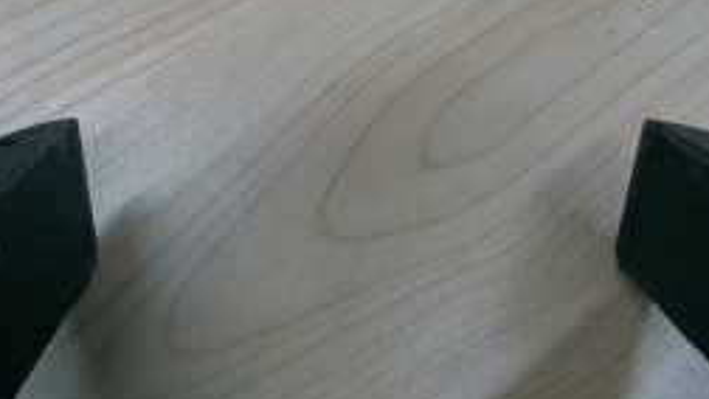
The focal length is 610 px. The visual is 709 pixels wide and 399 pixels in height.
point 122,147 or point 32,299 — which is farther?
point 122,147

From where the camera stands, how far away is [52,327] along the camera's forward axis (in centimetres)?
7.7

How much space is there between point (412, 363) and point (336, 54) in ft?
0.189

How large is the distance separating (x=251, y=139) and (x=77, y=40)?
4.0 cm

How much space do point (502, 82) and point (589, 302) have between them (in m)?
0.042

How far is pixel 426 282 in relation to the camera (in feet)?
0.330

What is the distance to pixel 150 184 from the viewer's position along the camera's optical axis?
0.340 feet

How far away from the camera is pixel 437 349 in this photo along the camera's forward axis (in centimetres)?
9.7

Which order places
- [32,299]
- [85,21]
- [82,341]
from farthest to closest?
[85,21] > [82,341] > [32,299]

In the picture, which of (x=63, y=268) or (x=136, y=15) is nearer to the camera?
(x=63, y=268)

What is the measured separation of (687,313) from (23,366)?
0.084m

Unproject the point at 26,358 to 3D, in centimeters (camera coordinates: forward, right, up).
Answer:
(7.2, -3.9, -1.9)

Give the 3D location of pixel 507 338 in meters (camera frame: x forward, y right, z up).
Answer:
(0.098, 0.024, -0.022)

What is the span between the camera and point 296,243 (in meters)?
0.102

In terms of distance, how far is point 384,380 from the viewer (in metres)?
0.095

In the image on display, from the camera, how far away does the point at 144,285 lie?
0.097 m

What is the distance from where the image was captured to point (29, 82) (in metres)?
0.109

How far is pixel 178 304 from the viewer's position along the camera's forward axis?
0.097 m

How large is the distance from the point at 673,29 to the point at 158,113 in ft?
0.331

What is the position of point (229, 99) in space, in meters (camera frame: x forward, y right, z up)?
(0.110, -0.023, 0.018)

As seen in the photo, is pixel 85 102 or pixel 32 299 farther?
pixel 85 102

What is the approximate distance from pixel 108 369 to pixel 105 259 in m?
0.018

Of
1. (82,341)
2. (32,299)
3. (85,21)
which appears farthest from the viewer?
(85,21)
